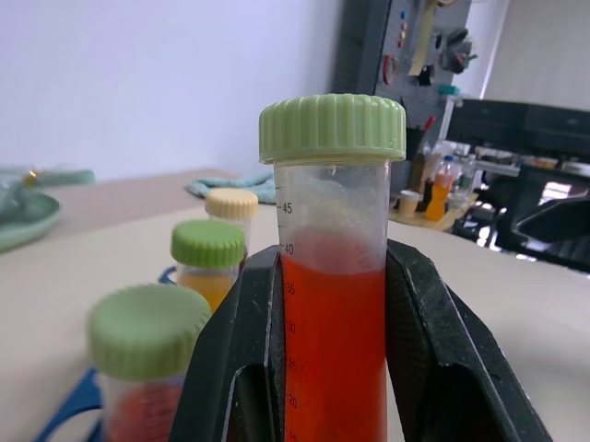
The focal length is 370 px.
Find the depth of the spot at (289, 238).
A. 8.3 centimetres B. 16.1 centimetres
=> A
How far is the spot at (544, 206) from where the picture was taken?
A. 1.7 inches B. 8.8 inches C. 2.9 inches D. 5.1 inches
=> B
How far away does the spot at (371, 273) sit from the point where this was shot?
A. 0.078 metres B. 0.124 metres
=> A
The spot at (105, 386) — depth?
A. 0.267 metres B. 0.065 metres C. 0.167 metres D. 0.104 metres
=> D
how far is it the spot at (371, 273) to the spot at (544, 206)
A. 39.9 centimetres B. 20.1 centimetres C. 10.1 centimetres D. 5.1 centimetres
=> B
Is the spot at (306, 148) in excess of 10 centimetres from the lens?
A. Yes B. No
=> B
